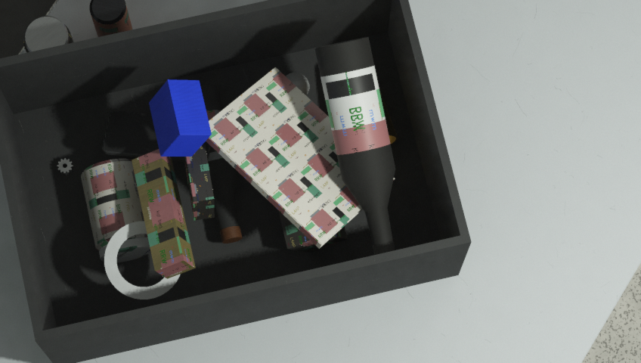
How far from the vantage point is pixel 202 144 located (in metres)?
2.728

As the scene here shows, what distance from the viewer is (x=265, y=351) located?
2738 mm

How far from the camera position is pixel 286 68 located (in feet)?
9.330

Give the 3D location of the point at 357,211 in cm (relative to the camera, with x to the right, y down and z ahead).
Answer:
(5.1, 4.2, 262.7)

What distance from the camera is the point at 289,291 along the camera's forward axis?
8.508ft

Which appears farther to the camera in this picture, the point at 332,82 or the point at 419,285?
the point at 419,285

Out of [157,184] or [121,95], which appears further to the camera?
[121,95]

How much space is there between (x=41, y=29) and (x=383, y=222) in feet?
1.877

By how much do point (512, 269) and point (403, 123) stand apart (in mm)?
273

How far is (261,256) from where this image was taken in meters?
2.771

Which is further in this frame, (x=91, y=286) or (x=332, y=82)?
(x=91, y=286)

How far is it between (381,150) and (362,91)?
0.084 m

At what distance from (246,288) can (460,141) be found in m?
0.467

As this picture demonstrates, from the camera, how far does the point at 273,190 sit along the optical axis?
2607mm

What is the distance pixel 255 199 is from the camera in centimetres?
279.2

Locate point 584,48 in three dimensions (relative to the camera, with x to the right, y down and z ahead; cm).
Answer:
(40.0, -20.2, 285.9)

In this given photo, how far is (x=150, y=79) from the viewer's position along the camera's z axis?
2813 mm
